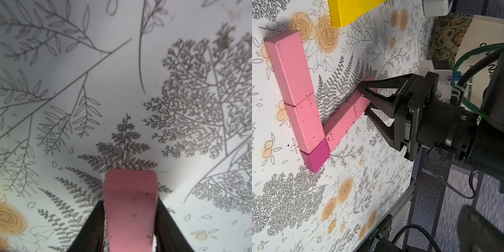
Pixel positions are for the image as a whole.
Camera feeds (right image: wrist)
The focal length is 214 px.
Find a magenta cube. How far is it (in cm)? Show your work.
Pixel: (316, 158)
Opposite edges: (304, 164), (329, 150)
Span in pixels = √((329 − 304)² + (164 − 150)²) = 29 px
Actual span ≈ 3.3 cm
Depth = focal length × actual span / span in pixels = 214 × 3.3 / 29 = 24.4 cm
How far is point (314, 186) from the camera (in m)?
0.28
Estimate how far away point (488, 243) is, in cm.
7.2
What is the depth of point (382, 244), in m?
0.49
